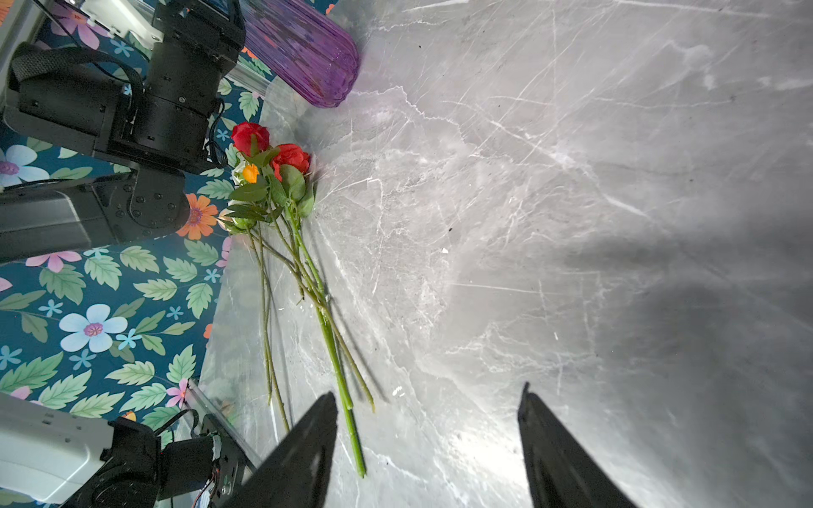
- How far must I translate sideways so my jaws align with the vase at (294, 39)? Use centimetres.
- Roughly 16.0 centimetres left for the vase at (294, 39).
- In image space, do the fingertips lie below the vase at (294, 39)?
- Yes.
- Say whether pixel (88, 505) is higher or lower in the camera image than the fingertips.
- Pixel (88, 505) is lower in the camera image.
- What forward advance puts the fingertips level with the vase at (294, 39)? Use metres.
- About 0.373 metres.
